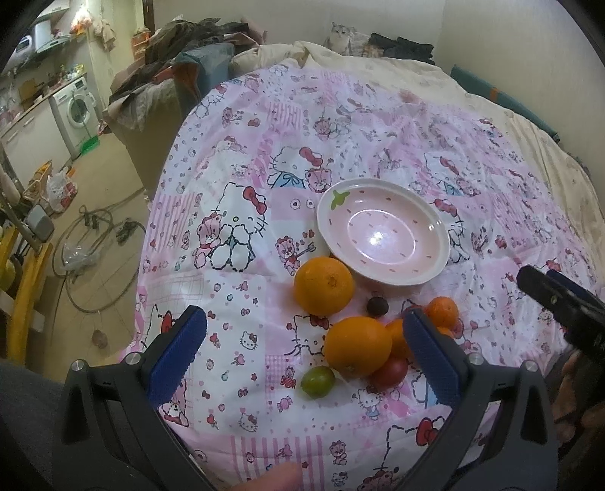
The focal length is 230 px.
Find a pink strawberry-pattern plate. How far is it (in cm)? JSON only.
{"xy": [373, 224], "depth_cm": 33.8}
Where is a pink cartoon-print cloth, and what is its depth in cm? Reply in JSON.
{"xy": [253, 161], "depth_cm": 37.3}
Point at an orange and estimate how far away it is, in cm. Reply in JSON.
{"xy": [324, 285], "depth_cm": 22.2}
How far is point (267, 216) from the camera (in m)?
0.314
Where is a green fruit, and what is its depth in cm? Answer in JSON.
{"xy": [318, 380], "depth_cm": 18.1}
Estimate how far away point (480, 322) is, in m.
0.224
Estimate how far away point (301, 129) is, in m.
0.481
